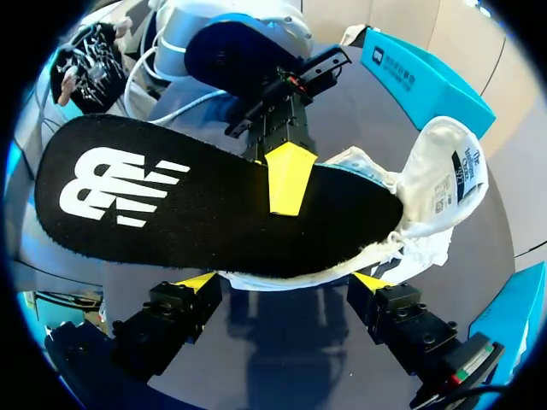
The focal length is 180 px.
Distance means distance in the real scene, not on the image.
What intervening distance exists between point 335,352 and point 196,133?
15.67 inches

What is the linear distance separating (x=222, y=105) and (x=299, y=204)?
1.085ft

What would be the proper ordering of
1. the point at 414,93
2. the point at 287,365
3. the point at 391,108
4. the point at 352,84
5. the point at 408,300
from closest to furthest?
the point at 408,300 < the point at 287,365 < the point at 414,93 < the point at 391,108 < the point at 352,84

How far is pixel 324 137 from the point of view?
0.267 meters

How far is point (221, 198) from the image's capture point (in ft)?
0.263

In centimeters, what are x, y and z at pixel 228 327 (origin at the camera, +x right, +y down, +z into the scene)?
(-6.5, 13.5, 16.8)

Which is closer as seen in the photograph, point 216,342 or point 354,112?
point 216,342

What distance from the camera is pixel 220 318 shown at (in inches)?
6.76

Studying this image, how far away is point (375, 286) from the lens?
86 millimetres

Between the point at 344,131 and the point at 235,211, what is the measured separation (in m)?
0.263

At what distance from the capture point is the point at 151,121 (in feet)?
1.033

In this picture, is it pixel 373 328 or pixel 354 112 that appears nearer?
pixel 373 328

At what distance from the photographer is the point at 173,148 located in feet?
0.212

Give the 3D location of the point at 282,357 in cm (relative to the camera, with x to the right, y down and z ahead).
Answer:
(-0.4, 16.7, 15.4)

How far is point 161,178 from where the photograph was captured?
61 millimetres

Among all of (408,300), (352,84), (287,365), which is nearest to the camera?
(408,300)

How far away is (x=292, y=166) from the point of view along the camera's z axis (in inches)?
3.62

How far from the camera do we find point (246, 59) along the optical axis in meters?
0.091

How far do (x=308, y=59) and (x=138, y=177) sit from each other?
12.4cm

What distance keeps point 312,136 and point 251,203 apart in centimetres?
22.0

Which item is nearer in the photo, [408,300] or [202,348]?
[408,300]

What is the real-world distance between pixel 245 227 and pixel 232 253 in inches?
0.56

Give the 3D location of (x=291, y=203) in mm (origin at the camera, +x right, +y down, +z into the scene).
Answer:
(3, -4, 97)
